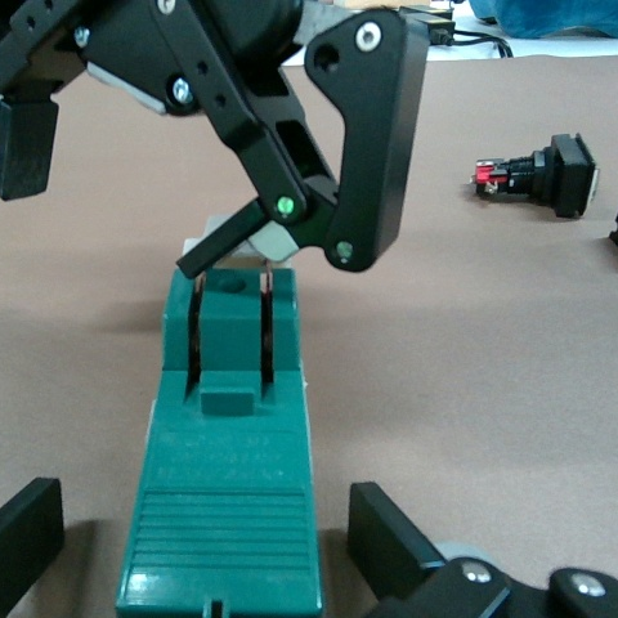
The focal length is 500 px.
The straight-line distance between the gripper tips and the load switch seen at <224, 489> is 5.0 cm.
